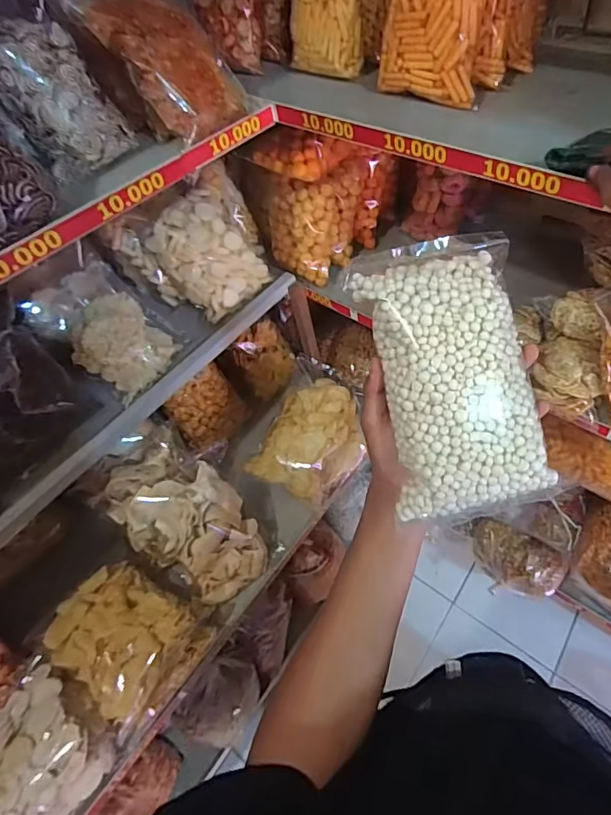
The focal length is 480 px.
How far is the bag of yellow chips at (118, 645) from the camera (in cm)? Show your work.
Edge pixels: (190, 604), (86, 707)
Actual size ≈ 23.4 cm
Apparent size = √((190 - 86)² + (707 - 604)²) = 146 px
Distance from the camera = focal length · actual size / apparent size = 480 · 23.4 / 146 = 76.9 cm
